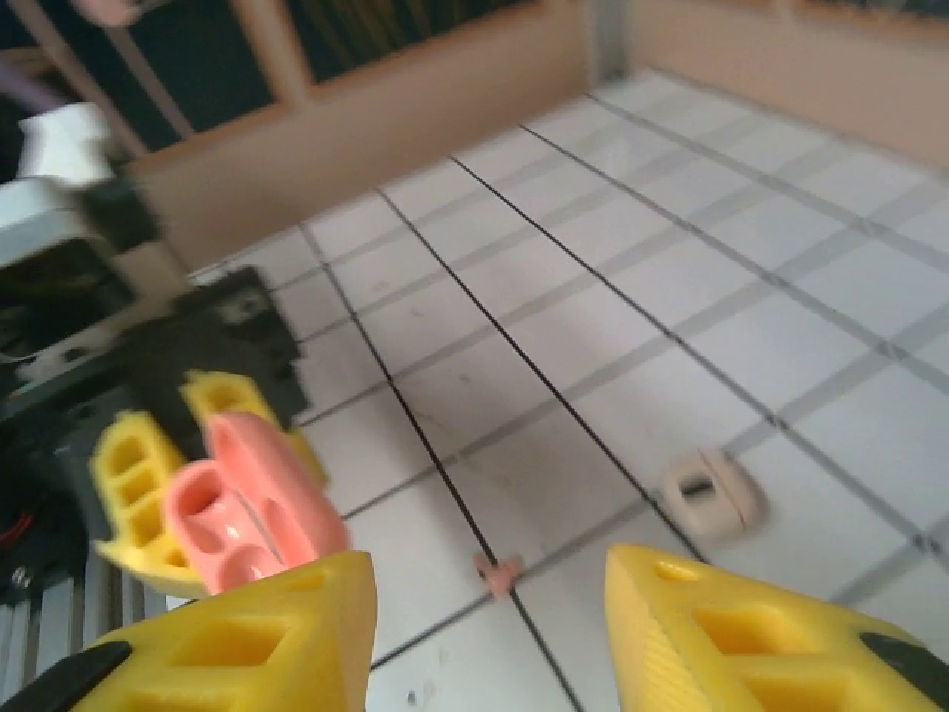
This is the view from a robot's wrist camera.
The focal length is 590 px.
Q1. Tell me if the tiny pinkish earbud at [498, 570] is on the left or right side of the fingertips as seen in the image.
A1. right

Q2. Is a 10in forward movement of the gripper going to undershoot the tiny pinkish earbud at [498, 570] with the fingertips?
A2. no

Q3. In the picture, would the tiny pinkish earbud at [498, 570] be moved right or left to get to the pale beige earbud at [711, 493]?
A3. right

